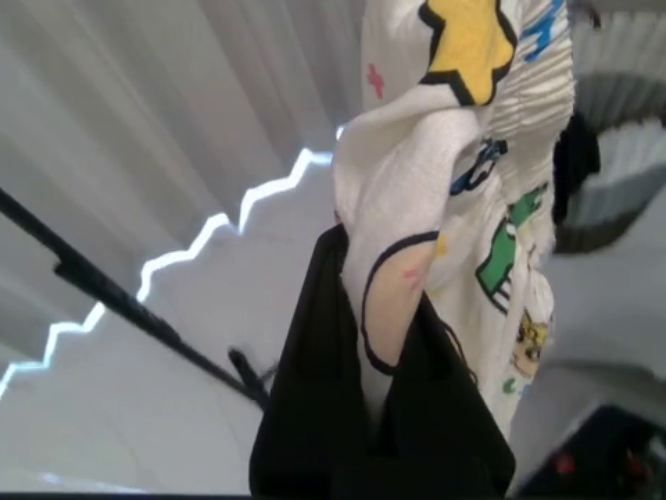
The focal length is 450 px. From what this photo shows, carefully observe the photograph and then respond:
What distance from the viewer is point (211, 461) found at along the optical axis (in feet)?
3.654

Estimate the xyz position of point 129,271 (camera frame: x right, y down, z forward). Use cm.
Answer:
(-67.4, 7.1, 147.1)

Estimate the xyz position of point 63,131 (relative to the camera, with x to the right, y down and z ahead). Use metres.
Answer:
(-0.676, -0.298, 1.100)

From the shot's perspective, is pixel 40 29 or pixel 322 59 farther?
pixel 322 59

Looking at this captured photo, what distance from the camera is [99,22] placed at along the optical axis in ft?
3.304

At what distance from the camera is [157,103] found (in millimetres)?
1202

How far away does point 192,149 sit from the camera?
53.06 inches

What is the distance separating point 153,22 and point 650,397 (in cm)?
128.1

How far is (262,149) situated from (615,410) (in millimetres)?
1181

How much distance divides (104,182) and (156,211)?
0.193 m

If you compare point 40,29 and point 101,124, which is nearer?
point 40,29

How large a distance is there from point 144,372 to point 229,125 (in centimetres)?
78.1

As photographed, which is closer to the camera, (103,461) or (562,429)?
(562,429)

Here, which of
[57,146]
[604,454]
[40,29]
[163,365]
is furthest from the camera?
[163,365]

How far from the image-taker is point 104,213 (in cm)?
131.1

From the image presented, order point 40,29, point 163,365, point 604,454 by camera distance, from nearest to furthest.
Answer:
point 604,454
point 40,29
point 163,365

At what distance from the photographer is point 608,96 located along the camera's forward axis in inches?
43.52

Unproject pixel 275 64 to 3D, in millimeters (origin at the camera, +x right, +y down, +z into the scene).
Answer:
(-171, -548, 1328)

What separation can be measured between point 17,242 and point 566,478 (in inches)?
53.47

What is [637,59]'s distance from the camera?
39.96 inches

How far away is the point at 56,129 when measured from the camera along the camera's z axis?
108.8 centimetres

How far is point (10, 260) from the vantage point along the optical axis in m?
1.207

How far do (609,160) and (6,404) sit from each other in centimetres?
172.1
